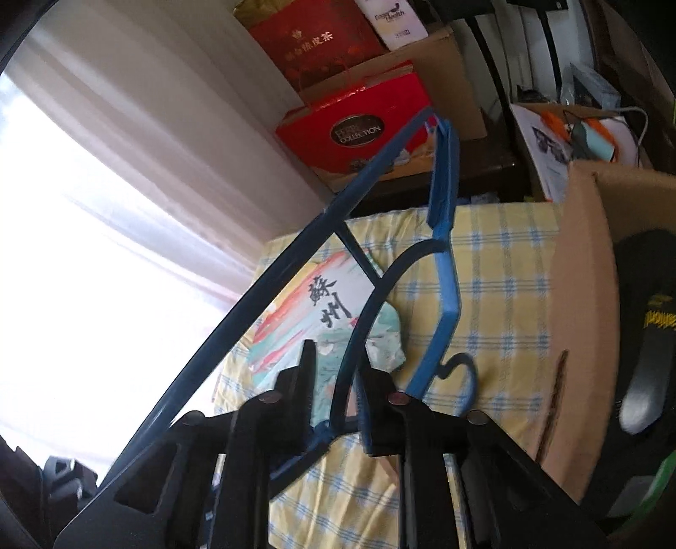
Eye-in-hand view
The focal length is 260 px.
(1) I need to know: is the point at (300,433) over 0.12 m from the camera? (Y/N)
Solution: N
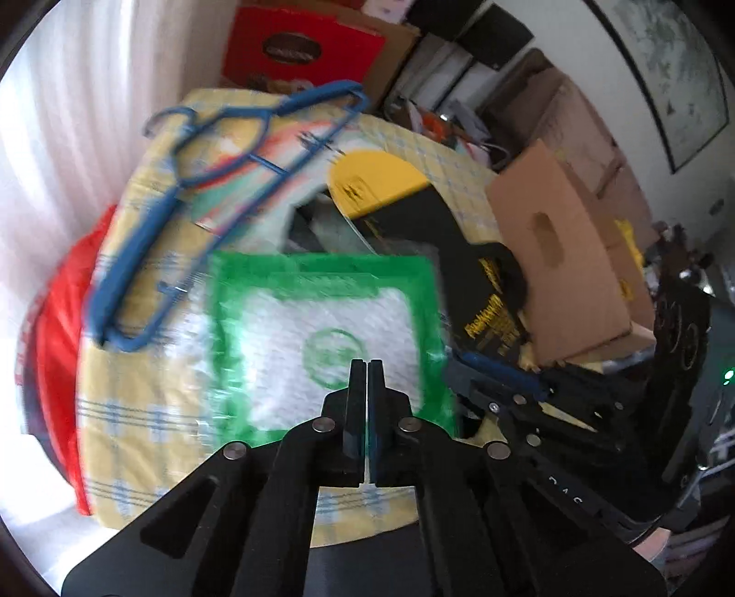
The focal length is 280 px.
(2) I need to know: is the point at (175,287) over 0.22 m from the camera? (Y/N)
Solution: N
